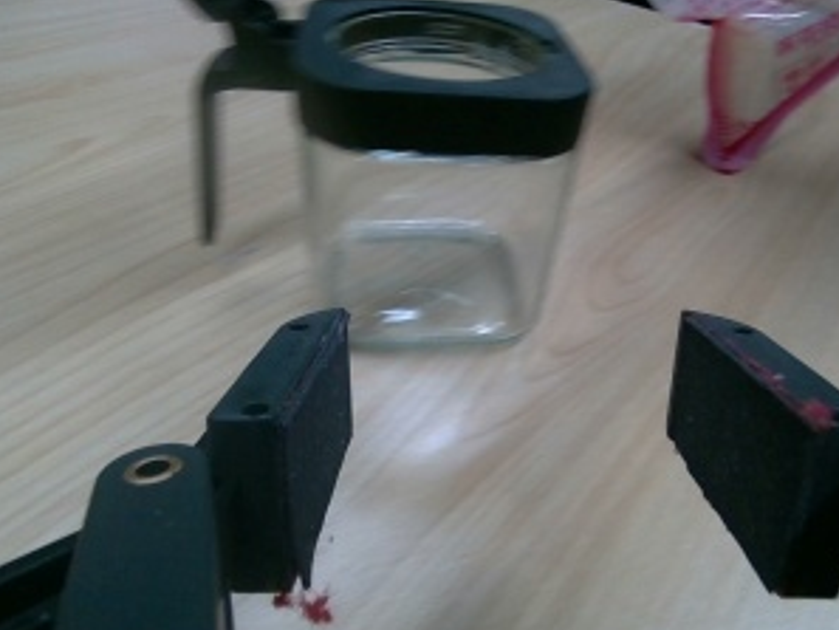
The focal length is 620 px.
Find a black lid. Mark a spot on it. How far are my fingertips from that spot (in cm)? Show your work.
Where the fingertips would meet: pixel (505, 363), depth ≈ 11.4 cm
Black lid: pixel (374, 108), depth ≈ 13.4 cm
Forward = object depth - fingertip depth = 13.4 - 11.4 = 2.0 cm
Right of the fingertips ≈ -2.7 cm
Down from the fingertips ≈ -5.4 cm
Distance = sqrt(forward^2 + right^2 + down^2) = sqrt(2.0^2 + (-2.7)^2 + (-5.4)^2) = 6.4 cm
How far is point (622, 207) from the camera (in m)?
0.268
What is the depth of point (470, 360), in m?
0.189
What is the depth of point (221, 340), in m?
0.185
